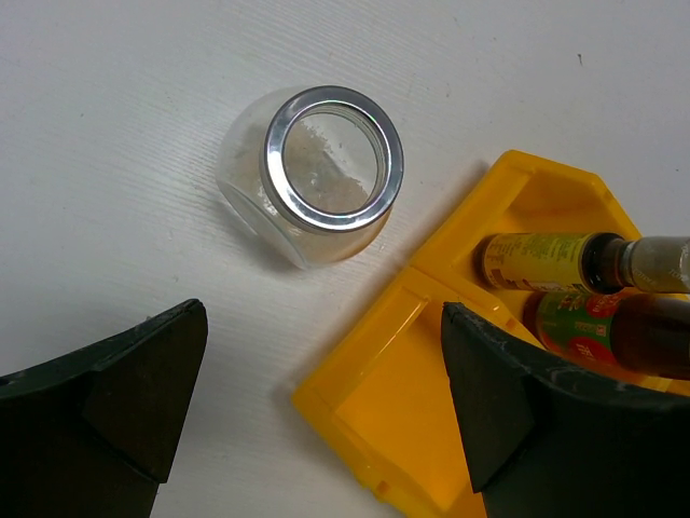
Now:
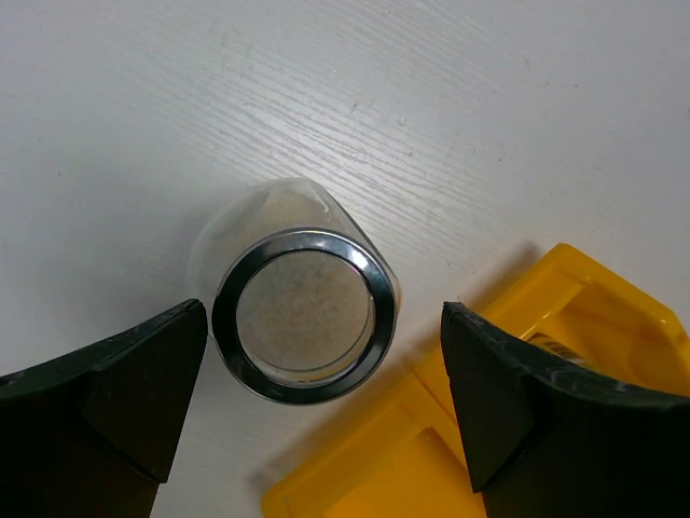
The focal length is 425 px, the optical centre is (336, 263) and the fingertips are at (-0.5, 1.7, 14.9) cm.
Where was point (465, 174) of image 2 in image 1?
[422, 108]
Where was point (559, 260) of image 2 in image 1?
[508, 161]
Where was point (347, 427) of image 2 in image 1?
[357, 322]
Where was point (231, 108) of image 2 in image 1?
[229, 58]
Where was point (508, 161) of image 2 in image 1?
[454, 96]
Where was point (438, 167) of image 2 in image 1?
[401, 104]
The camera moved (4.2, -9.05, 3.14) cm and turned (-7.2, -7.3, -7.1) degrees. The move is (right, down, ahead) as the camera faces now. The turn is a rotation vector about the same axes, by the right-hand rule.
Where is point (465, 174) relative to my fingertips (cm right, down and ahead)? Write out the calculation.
Match in image 1: (422, 108)
Lens distortion: small
With the camera's turn undone = (422, 108) rotated by (7.2, 7.3, 7.1) degrees = (511, 54)
Shift in y = 54 - 174 = -120 px
Pixels from centre = 54 - 263 = -209 px
Depth = (focal length * move down - pixels from centre * move ahead) / shift = (425 * (-9.05) - (-209) * 3.14) / (-120) = (-3846.25 - (-656.26)) / (-120) = -3189.99 / (-120) = 26.6 cm
Right of the camera = (x - centre x) * depth / focal length = (465 - 336) * 26.6 / 425 = 8.1 cm
Down from the camera = (y - centre y) * depth / focal length = (174 - 263) * 26.6 / 425 = -5.6 cm
From the fingertips = (right, down, depth) - fingertips = (8.1, -5.6, 26.6) - (-0.5, 1.7, 14.9) = (8.6, -7.3, 11.7) cm
If I closed now, would that point be between the fingertips? no
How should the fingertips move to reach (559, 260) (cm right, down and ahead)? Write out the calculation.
Match in image 1: (508, 161)
Lens distortion: small
With the camera's turn undone = (508, 161) rotated by (7.2, 7.3, 7.1) degrees = (599, 122)
Shift in y = 122 - 260 = -138 px
Pixels from centre = 122 - 263 = -141 px
Depth = (focal length * move down - pixels from centre * move ahead) / shift = (425 * (-9.05) - (-141) * 3.14) / (-138) = (-3846.25 - (-442.74)) / (-138) = -3403.51 / (-138) = 24.7 cm
Right of the camera = (x - centre x) * depth / focal length = (559 - 336) * 24.7 / 425 = 13.0 cm
Down from the camera = (y - centre y) * depth / focal length = (260 - 263) * 24.7 / 425 = -0.2 cm
From the fingertips = (right, down, depth) - fingertips = (13.0, -0.2, 24.7) - (-0.5, 1.7, 14.9) = (13.5, -1.9, 9.8) cm
If I closed now, would that point be between the fingertips? no
